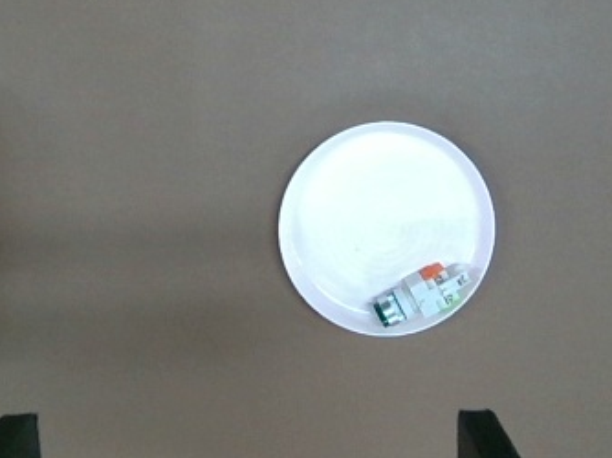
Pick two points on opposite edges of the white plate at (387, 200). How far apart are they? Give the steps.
Real size: about 18.5 cm
Edges: (279, 229), (493, 229)
Apparent size = 493 - 279 = 214 px
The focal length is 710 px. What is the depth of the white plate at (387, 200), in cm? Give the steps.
Depth = focal length * real size / apparent size = 710 * 18.5 / 214 = 61.4 cm
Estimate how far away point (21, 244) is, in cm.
63.1
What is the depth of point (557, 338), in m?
0.625
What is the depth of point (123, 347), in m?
0.634
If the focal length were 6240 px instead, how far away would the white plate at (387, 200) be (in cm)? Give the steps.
Depth = focal length * real size / apparent size = 6240 * 18.5 / 214 = 539.4 cm
